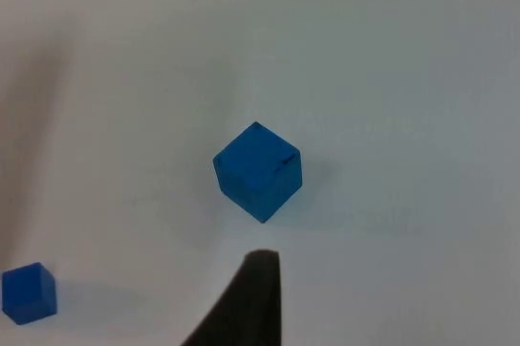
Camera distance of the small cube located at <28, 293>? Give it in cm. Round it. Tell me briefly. 41 centimetres.
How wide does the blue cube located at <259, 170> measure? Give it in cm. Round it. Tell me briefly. The blue cube located at <259, 170>: about 7 centimetres.
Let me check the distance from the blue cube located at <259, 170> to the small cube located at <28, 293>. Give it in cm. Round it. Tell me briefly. About 18 centimetres.
